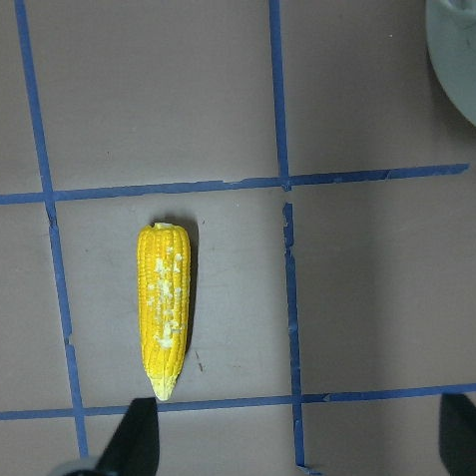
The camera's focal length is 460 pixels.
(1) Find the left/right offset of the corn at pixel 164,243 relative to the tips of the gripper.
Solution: Just about 4.1 in to the left.
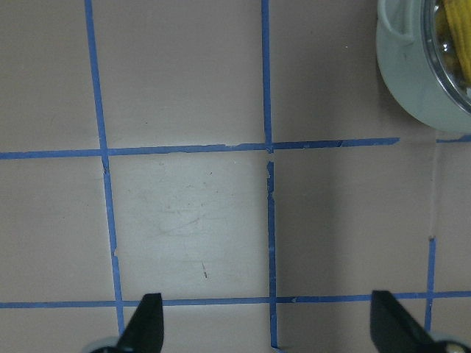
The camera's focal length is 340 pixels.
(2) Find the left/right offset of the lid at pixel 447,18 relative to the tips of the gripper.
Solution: Just about 9.0 in to the right.
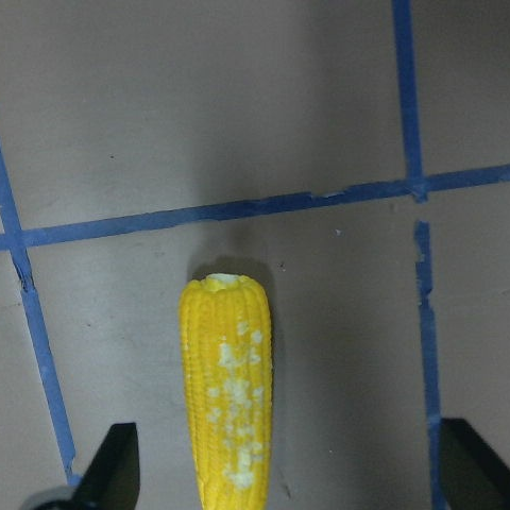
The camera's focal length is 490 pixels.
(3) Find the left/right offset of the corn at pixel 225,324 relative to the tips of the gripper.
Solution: Just about 0.9 in to the left.
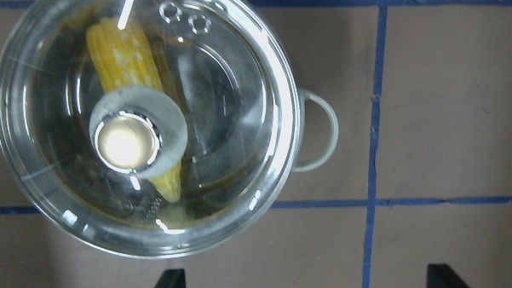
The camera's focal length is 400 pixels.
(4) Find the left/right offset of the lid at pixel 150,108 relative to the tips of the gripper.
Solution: Just about 3.9 in to the left.
